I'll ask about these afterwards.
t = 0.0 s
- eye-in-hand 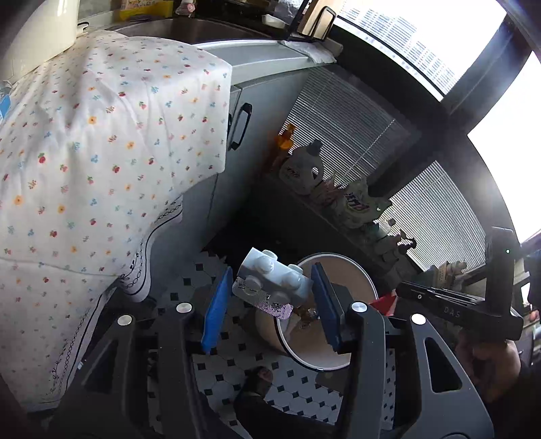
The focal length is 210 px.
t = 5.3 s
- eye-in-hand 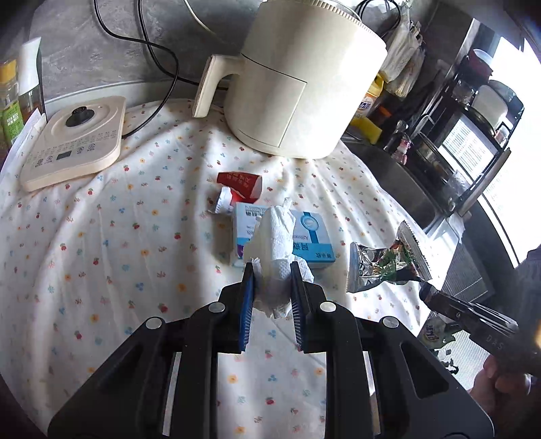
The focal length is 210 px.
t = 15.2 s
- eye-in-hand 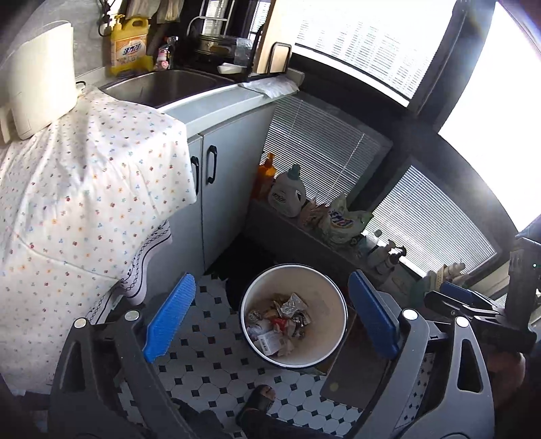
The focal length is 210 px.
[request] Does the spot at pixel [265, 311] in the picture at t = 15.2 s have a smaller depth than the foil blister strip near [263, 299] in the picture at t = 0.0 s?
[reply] no
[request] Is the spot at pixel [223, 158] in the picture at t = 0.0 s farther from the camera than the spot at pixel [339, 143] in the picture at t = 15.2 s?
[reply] no
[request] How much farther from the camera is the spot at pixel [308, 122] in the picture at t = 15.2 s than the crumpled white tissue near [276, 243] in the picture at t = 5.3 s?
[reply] 63.8cm
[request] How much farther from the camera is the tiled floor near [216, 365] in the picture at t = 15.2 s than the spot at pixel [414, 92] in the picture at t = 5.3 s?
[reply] 27.8cm
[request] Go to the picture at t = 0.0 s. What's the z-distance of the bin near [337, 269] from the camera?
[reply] 44.2cm
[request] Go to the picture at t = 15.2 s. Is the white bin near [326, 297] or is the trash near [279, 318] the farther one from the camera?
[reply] the trash
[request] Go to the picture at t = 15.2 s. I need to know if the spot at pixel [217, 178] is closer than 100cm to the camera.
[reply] yes
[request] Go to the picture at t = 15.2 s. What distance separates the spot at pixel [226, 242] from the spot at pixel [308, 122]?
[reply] 69.7cm
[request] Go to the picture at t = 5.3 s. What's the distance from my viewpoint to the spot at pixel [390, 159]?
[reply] 59.9cm
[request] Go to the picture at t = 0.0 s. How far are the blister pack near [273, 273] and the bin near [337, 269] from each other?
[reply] 37.3cm
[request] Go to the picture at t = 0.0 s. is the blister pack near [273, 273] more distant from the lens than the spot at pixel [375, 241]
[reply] no
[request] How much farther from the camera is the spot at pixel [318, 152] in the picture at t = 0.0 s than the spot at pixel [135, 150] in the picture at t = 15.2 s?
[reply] 48.5cm
